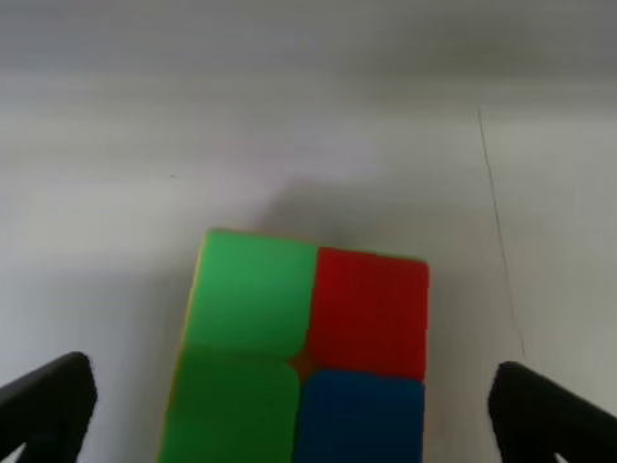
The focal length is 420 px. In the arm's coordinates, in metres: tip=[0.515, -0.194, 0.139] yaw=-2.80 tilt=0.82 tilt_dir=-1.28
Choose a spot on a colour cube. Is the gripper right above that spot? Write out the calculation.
Colour cube: at (301, 347)
Spot straight below the gripper: (293, 364)
Gap right in the image ≈ 0.001 m
Gap up in the image ≈ 0.004 m
Image right, in the arm's axes = (cos(yaw), sin(yaw)) = (cos(-2.80), sin(-2.80)) = (-0.942, -0.335)
Image up, in the arm's axes = (-sin(yaw), cos(yaw)) = (0.335, -0.942)
Move = gap right × image right + gap up × image up = 0.001 × (-0.942, -0.335) + 0.004 × (0.335, -0.942) = (0.000, -0.004) m
Goal = tip + move = (0.515, -0.194) + (0.000, -0.004) = (0.515, -0.198) m
Distance to move = √(0.000² + (-0.004)²) = 0.004 m
Lined up (within 0.02 m)? 0.004 < 0.02, so yes
